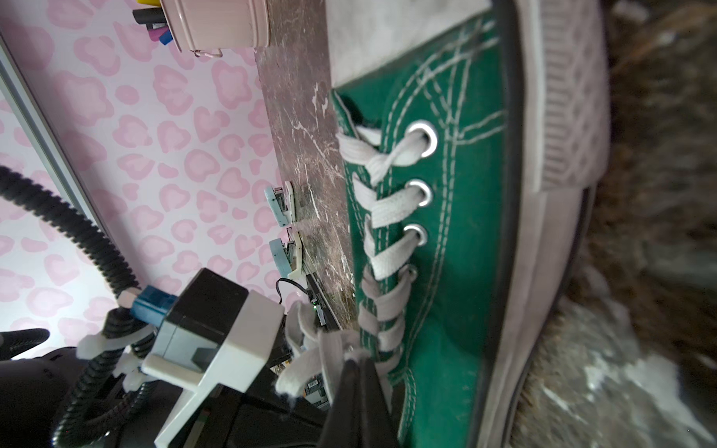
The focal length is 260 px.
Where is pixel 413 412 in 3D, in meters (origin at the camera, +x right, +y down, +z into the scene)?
(0.029, 0.091, 0.136)

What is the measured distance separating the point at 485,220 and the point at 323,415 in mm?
169

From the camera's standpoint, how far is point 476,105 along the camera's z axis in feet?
0.197

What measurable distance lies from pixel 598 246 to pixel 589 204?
14 millimetres

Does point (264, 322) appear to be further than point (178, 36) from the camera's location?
No

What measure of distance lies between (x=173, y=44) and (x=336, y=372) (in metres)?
0.683

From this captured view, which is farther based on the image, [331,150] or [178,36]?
[178,36]

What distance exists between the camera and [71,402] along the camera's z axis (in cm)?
13.3

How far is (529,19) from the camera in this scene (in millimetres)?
51

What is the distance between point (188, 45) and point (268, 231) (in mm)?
466

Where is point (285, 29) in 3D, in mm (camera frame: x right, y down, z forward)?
(-79, -198, 286)

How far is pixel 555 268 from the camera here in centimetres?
6.9

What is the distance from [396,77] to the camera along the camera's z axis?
0.071 meters

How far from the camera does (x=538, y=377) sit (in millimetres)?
100

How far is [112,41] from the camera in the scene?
48.9cm

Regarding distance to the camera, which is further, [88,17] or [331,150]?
[88,17]

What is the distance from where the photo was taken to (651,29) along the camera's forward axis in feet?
0.175
